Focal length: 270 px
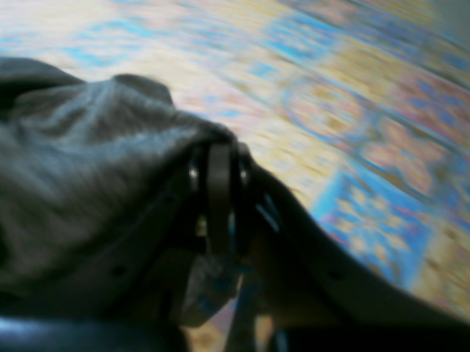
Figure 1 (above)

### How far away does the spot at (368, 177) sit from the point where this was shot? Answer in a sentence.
The range from the camera to the spot at (368, 177) is 245 mm.

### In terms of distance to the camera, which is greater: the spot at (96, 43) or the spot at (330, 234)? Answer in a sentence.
Of the spot at (96, 43) and the spot at (330, 234), the camera is farther from the spot at (96, 43).

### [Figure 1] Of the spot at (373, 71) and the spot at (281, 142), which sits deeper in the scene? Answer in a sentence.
Comparing how far the spot at (373, 71) and the spot at (281, 142) are from the camera, the farther is the spot at (373, 71).

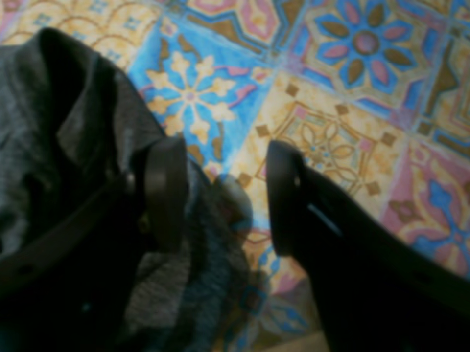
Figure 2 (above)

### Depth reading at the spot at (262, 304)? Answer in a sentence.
The z-distance from the camera to the spot at (262, 304) is 152 mm.

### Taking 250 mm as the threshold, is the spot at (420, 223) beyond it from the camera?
No

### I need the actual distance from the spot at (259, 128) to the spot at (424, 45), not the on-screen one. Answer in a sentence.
Taking depth into account, the spot at (259, 128) and the spot at (424, 45) are 128 mm apart.

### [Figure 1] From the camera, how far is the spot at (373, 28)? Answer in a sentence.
The depth of the spot at (373, 28) is 355 mm.

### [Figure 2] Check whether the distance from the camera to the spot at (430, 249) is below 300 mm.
Yes

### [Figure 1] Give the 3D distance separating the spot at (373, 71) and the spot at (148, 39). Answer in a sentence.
A string stretched from the spot at (373, 71) to the spot at (148, 39) would measure 265 mm.

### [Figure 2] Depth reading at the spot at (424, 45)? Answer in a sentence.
Relative to the camera, the spot at (424, 45) sits at a depth of 187 mm.

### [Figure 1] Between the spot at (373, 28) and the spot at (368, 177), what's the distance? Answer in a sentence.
A string stretched from the spot at (373, 28) to the spot at (368, 177) would measure 232 mm.

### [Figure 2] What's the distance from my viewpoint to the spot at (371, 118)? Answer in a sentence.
The depth of the spot at (371, 118) is 175 mm.

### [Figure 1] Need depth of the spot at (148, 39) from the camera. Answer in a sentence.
In camera coordinates, the spot at (148, 39) has a depth of 317 mm.

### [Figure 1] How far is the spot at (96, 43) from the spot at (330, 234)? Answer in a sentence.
Between the spot at (96, 43) and the spot at (330, 234), the distance is 326 mm.

